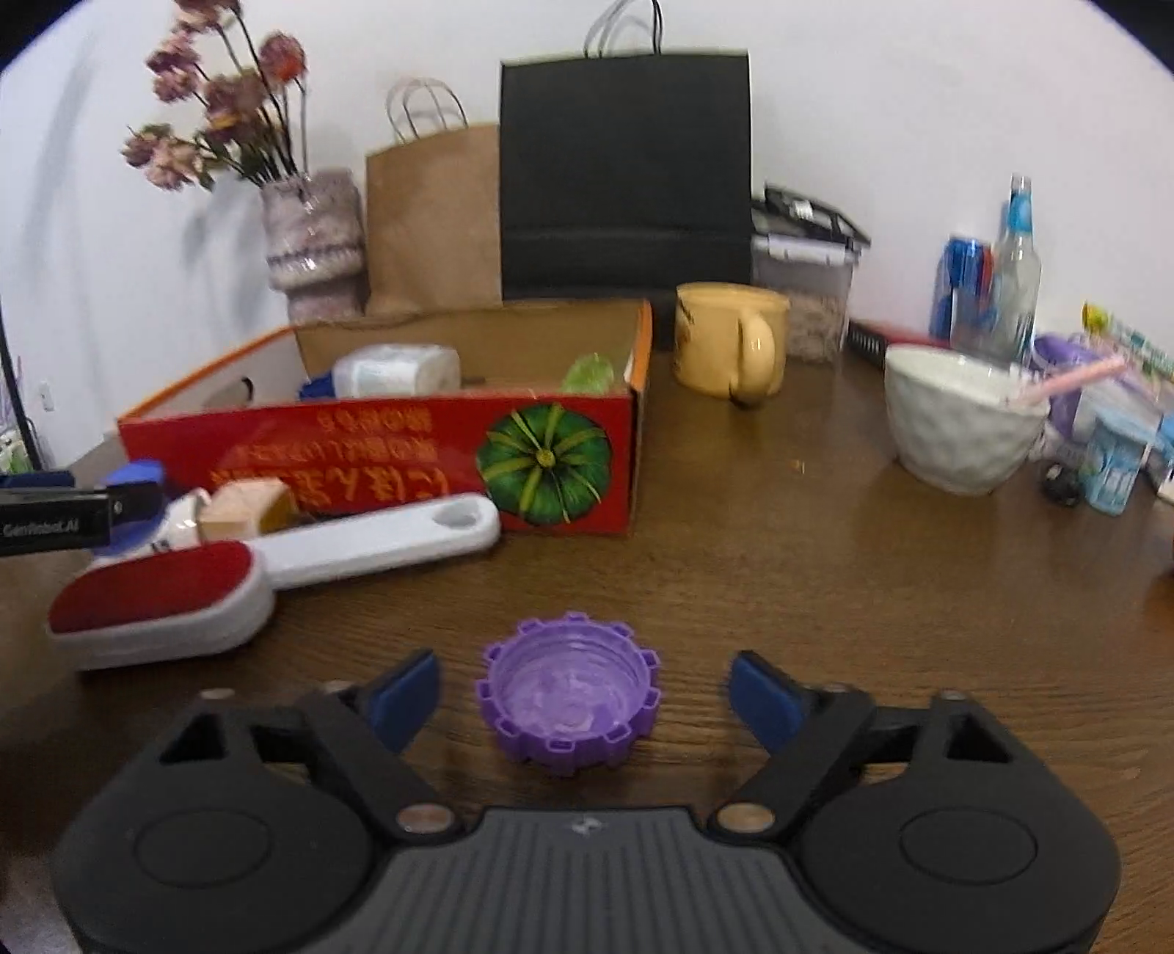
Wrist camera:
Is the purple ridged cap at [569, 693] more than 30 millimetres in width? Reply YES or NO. YES
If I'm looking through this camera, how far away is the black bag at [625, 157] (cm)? 43.3 centimetres
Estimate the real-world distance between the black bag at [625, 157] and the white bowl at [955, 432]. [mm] 389 millimetres
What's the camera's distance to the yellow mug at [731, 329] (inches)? 15.0 inches
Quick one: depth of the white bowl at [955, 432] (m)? 0.255 metres
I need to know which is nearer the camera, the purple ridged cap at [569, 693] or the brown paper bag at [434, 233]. the purple ridged cap
